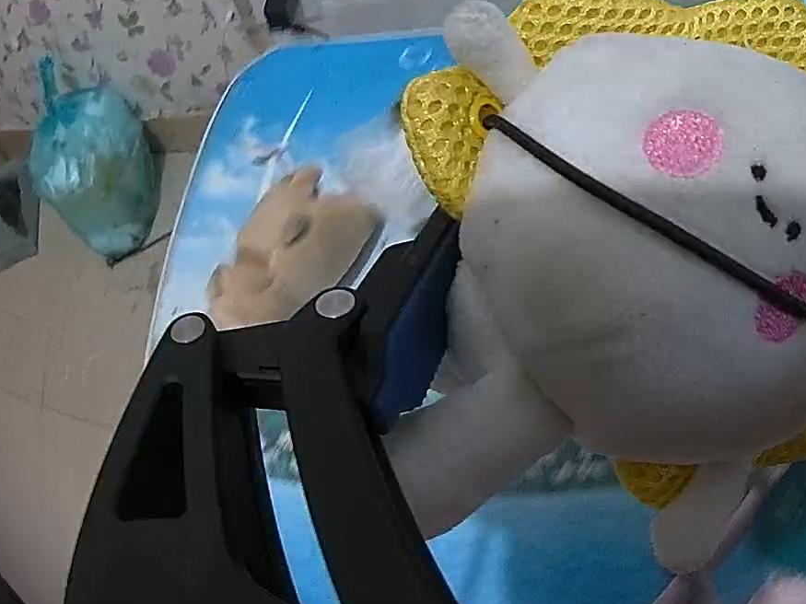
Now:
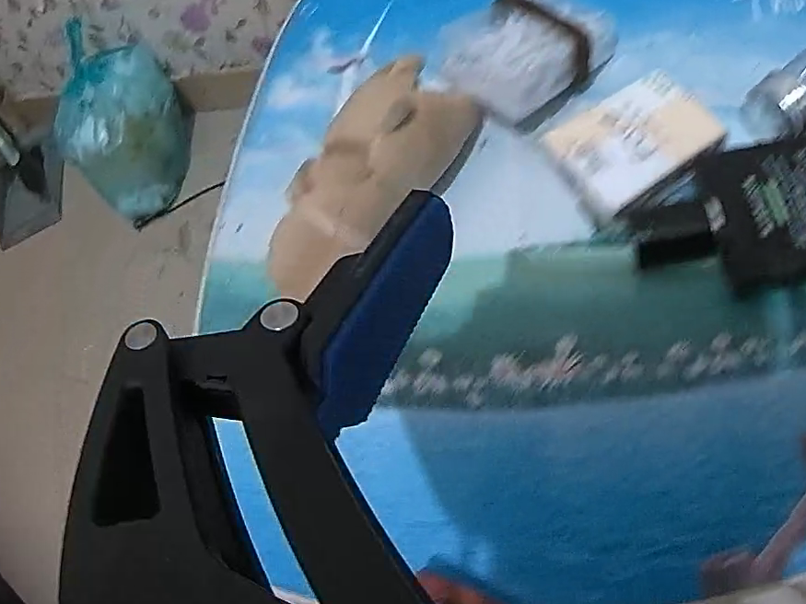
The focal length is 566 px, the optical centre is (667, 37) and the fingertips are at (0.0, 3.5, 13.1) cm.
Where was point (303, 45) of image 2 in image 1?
[233, 131]
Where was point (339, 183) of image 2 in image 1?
[244, 290]
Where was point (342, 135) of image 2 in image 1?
[246, 244]
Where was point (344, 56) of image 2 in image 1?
[267, 147]
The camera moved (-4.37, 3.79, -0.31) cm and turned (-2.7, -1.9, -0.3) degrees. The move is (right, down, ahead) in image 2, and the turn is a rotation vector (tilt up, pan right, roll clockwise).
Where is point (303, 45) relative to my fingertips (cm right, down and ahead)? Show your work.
In image 1: (233, 131)
Lens distortion: too large to triangulate
Depth by eye ≈ 27.5 cm
Right of the camera ≈ -20.8 cm
Down from the camera ≈ 0.5 cm
Offset = (right, down, depth) - fingertips = (-20.8, 0.5, 27.5) - (0.0, 3.5, 13.1) = (-20.8, -3.0, 14.4) cm
Would the fingertips close on that exact spot? no
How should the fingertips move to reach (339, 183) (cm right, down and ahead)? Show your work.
In image 1: (244, 290)
Lens distortion: too large to triangulate
Depth by eye ≈ 16.8 cm
Right of the camera ≈ -11.4 cm
Down from the camera ≈ 5.1 cm
Offset = (right, down, depth) - fingertips = (-11.4, 5.1, 16.8) - (0.0, 3.5, 13.1) = (-11.4, 1.6, 3.7) cm
Would the fingertips close on that exact spot? no
